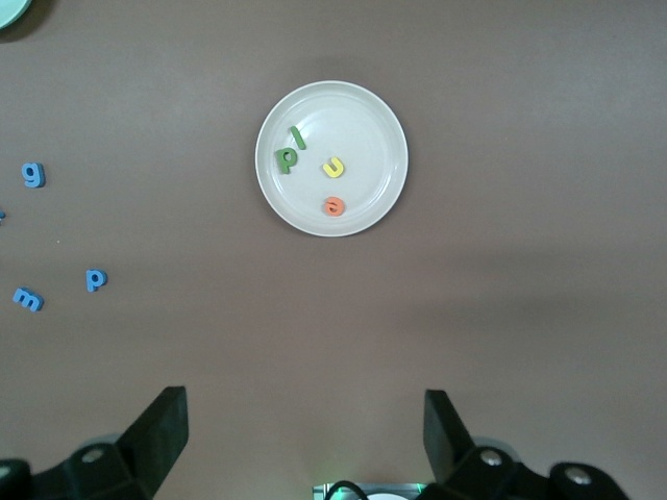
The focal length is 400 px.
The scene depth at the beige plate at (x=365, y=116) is fifty-three centimetres.
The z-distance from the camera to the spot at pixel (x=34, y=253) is fifty-nine centimetres.
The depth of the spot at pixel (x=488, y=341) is sixty centimetres.
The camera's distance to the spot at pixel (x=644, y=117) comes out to fifty-three centimetres.
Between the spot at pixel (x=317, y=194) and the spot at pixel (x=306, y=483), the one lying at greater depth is the spot at pixel (x=306, y=483).
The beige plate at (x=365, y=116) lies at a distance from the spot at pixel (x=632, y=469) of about seventy centimetres.
